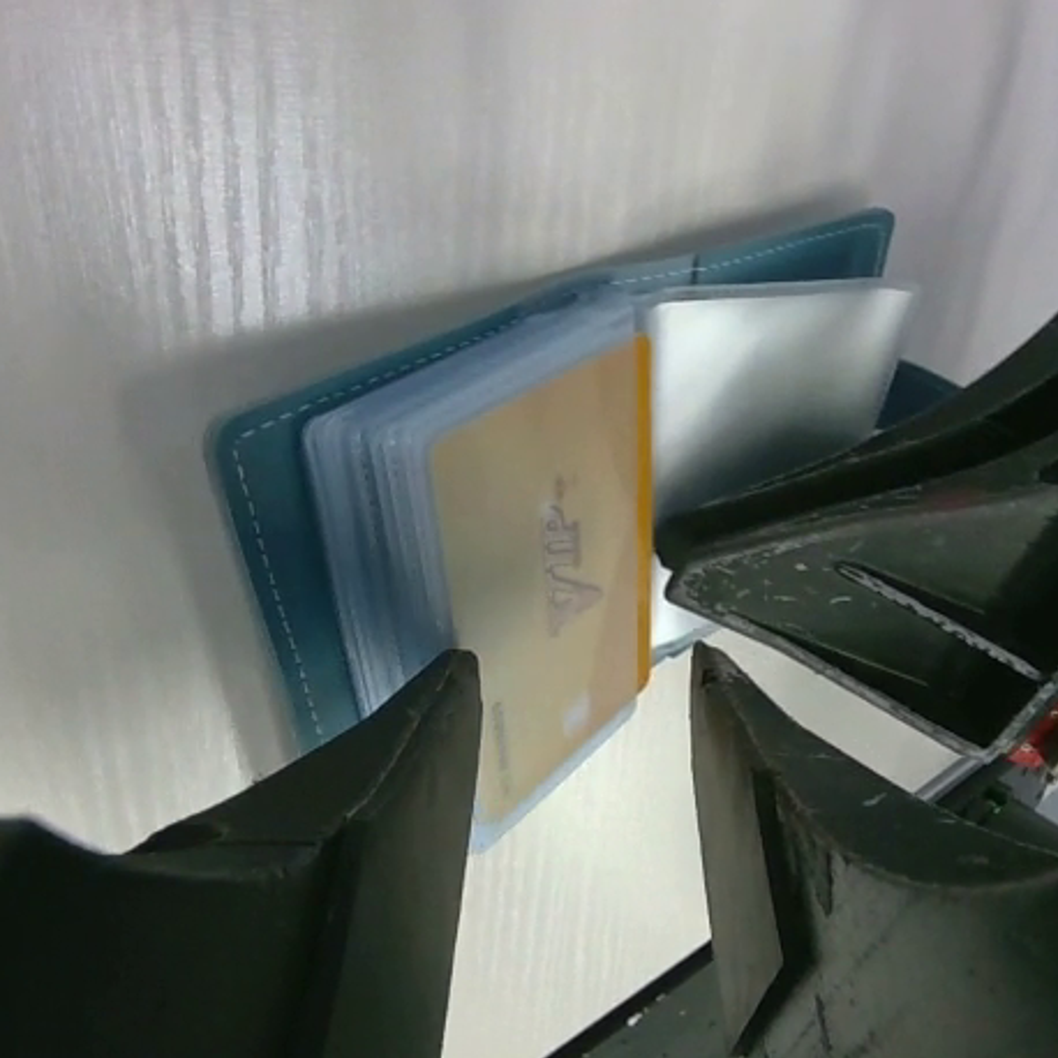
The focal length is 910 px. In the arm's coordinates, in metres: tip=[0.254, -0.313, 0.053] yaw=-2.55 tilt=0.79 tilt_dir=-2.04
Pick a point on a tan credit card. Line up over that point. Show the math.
Tan credit card: at (541, 479)
Where the gripper would land: (512, 624)
Gap right in the image ≈ 0.009 m
Gap up in the image ≈ 0.025 m
Image right, in the arm's axes = (cos(yaw), sin(yaw)) = (cos(-2.55), sin(-2.55)) = (-0.830, -0.558)
Image up, in the arm's axes = (-sin(yaw), cos(yaw)) = (0.558, -0.830)
Move = gap right × image right + gap up × image up = 0.009 × (-0.830, -0.558) + 0.025 × (0.558, -0.830) = (0.006, -0.026) m
Target = tip + move = (0.254, -0.313) + (0.006, -0.026) = (0.260, -0.339) m
Distance to move = √(0.006² + (-0.026)²) = 0.027 m
Lined up to begin with (within 0.02 m)? 0.027 ≥ 0.02, so no
